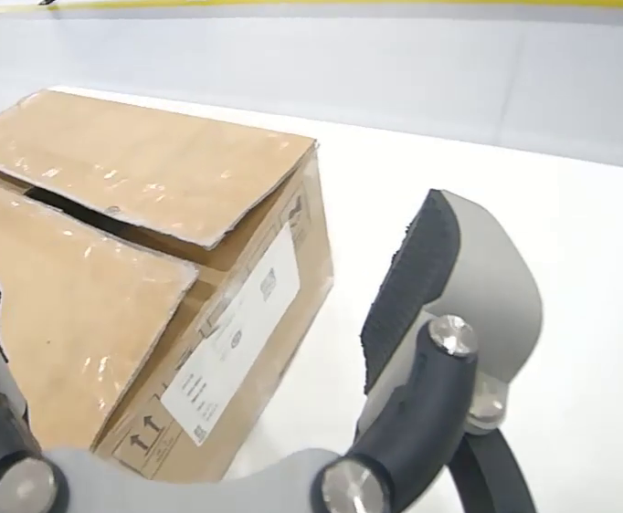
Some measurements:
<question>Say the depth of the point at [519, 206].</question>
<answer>The depth is 0.438 m.</answer>
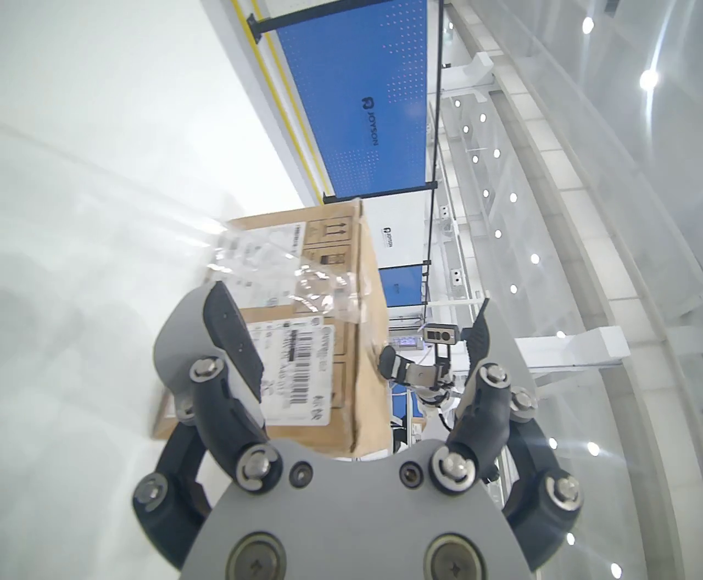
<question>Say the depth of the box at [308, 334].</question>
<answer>The depth is 0.213 m.</answer>
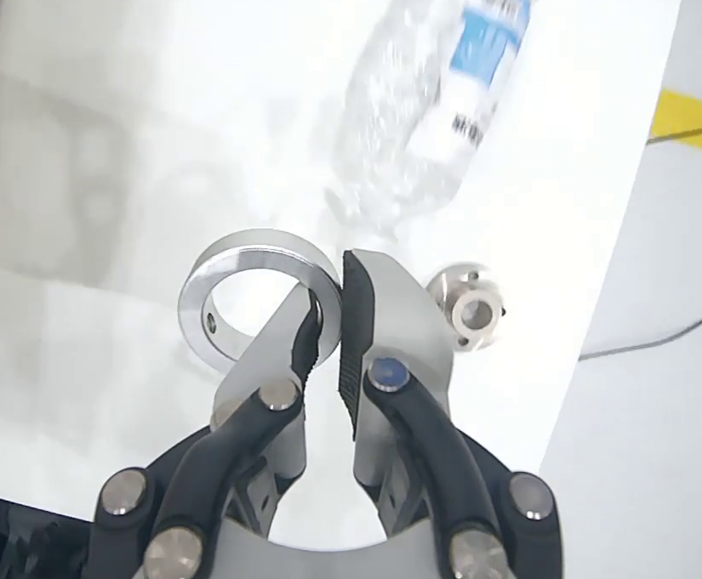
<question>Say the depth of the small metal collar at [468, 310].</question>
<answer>The depth is 0.264 m.</answer>
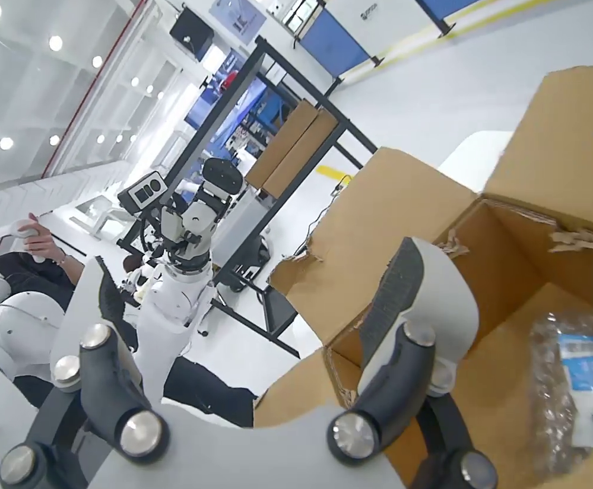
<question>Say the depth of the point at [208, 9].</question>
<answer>The depth is 2.730 m.</answer>
